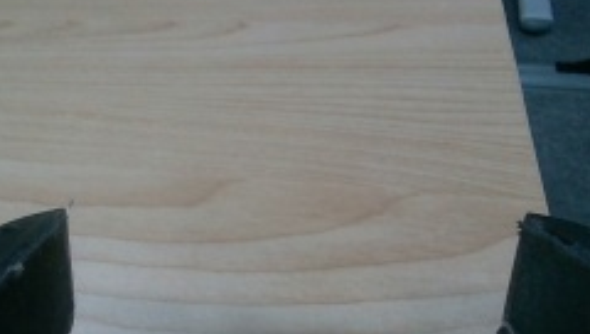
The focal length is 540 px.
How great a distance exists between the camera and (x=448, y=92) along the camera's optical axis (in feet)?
0.66

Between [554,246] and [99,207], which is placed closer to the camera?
[554,246]

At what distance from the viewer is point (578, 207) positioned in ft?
3.20

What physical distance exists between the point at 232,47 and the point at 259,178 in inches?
3.12

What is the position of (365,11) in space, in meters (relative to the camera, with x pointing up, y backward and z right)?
(0.068, -0.246, 0.030)

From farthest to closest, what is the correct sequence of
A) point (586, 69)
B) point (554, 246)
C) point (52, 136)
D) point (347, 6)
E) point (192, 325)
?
point (586, 69)
point (347, 6)
point (52, 136)
point (192, 325)
point (554, 246)

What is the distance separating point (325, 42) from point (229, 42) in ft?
0.13

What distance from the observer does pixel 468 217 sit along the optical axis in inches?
6.24

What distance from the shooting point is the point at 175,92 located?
0.21 m

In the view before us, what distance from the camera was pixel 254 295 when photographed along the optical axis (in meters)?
0.14

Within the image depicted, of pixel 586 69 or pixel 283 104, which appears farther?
pixel 586 69

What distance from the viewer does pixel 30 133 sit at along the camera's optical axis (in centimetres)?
19.1

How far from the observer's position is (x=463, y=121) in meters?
0.19

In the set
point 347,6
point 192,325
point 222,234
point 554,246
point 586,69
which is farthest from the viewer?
point 586,69

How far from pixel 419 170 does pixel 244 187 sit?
55mm

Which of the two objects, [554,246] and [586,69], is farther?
[586,69]

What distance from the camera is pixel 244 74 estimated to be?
0.702 feet

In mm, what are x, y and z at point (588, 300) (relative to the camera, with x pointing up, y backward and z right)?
(-19, -78, 41)

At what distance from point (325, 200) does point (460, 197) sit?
0.04 m

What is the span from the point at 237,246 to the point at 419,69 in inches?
4.16

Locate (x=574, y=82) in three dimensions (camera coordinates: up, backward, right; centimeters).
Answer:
(17.8, -123.3, 59.1)

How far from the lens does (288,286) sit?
142mm

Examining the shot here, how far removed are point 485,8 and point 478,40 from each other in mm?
26
